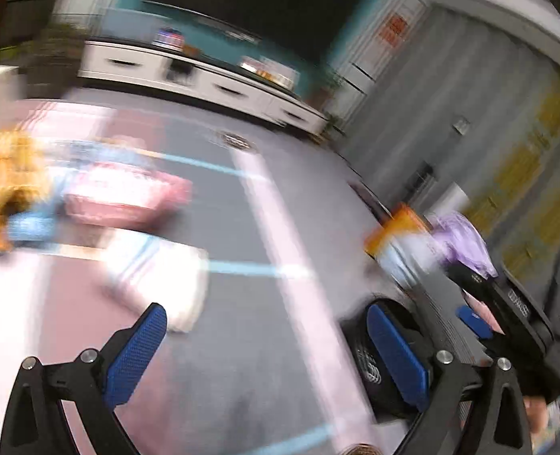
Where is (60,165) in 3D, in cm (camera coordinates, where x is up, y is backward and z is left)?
(7.0, -18.0, 23.3)

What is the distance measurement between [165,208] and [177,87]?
1691mm

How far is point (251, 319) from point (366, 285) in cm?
106.0

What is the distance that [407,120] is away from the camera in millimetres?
2008

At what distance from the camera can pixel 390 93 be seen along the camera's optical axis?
7.043ft

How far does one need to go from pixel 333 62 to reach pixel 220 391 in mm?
2553

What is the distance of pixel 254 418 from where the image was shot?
0.172 meters

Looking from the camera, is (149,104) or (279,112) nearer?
(149,104)

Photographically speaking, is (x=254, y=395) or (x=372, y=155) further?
(x=372, y=155)

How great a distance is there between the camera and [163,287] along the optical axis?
187 millimetres

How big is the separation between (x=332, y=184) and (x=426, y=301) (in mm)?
1342

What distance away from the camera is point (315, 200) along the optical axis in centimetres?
152.8

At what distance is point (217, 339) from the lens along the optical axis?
21.2cm

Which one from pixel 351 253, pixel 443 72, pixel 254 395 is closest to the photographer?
pixel 254 395

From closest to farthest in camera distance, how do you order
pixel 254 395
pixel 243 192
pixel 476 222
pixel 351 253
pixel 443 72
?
1. pixel 254 395
2. pixel 243 192
3. pixel 351 253
4. pixel 476 222
5. pixel 443 72

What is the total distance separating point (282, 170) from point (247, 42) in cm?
116.6

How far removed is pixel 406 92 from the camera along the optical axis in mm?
1987

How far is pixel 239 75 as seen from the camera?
61.77 inches

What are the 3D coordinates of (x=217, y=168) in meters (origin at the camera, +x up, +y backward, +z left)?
(0.105, -0.416, 0.109)

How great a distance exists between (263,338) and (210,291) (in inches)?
2.95

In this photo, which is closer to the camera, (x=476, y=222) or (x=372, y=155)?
(x=476, y=222)

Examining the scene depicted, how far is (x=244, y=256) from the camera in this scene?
30.7 centimetres

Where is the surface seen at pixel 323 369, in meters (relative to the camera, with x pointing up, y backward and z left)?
(-0.161, -0.245, -0.051)
